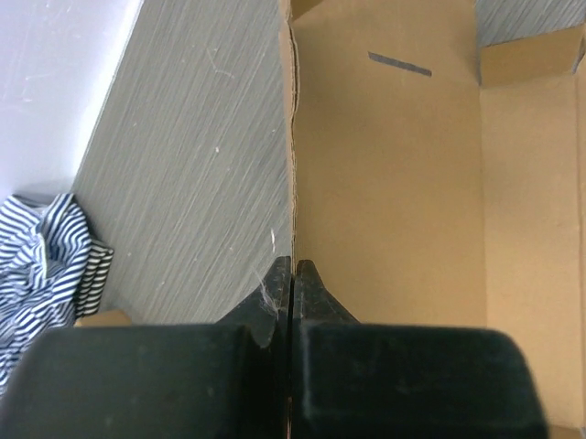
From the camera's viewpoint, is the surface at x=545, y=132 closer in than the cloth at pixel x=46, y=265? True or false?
true
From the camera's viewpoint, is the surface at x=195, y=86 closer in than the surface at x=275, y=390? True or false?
false
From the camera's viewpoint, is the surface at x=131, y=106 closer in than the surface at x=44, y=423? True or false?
false
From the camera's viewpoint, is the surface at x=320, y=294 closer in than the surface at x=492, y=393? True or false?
false
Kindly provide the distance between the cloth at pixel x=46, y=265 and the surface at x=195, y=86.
roughly 30.0 cm
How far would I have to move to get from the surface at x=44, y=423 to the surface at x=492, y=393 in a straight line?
roughly 3.8 cm
